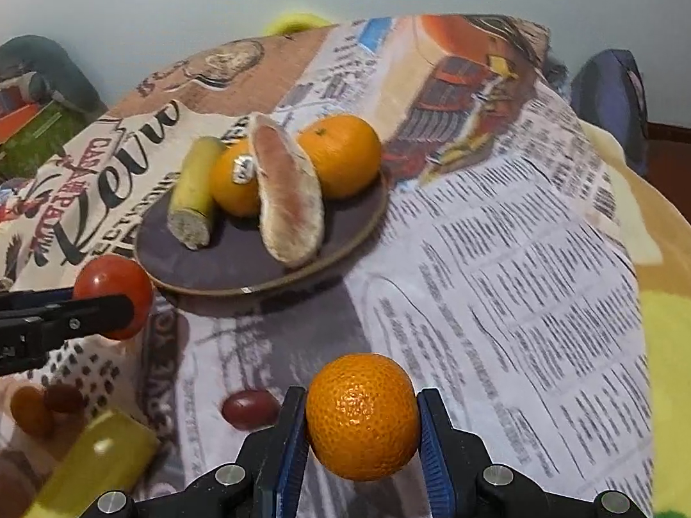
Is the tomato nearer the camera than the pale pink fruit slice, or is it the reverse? the tomato
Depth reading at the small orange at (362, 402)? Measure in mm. about 103 millimetres
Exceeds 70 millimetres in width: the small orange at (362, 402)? no
